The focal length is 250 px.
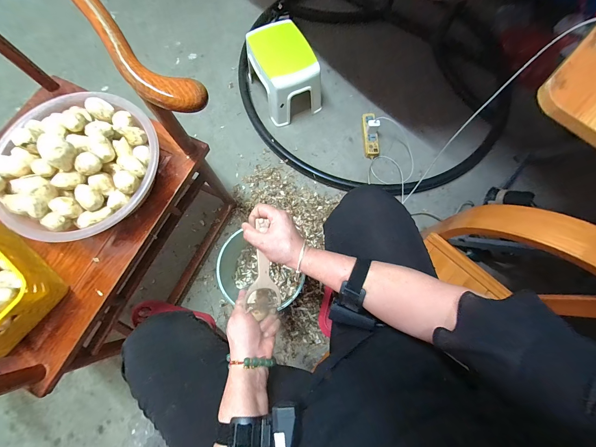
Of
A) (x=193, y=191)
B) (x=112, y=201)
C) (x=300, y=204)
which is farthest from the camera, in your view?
(x=300, y=204)

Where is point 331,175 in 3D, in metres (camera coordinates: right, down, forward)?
(0.128, -0.186, 0.970)

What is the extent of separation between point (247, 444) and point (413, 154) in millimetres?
1052

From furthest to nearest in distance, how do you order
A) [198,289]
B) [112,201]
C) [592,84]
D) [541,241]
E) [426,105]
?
[426,105] → [198,289] → [112,201] → [541,241] → [592,84]

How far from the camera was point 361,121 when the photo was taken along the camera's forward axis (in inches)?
41.64

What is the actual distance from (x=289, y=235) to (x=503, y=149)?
1.125 m

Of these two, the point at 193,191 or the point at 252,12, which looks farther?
the point at 252,12

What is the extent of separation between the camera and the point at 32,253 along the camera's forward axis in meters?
0.498

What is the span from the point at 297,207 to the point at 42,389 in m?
0.774

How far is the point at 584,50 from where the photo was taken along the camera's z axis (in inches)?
12.24

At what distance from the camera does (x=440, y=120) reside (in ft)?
3.669

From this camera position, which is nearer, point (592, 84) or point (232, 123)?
point (592, 84)

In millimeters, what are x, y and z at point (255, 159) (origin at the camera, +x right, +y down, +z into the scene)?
(-174, -258, 1015)

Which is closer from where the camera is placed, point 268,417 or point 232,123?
point 268,417

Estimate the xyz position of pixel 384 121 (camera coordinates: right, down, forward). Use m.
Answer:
(0.355, -0.419, 1.026)

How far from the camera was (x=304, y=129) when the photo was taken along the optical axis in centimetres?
105.7

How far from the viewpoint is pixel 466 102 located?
43.31 inches

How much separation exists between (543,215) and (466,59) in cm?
110.8

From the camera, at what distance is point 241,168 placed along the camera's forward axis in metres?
1.001

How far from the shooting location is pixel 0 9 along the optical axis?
4.167 ft

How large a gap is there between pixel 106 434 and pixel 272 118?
1208 millimetres

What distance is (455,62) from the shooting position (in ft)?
3.706

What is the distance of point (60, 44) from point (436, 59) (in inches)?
74.98
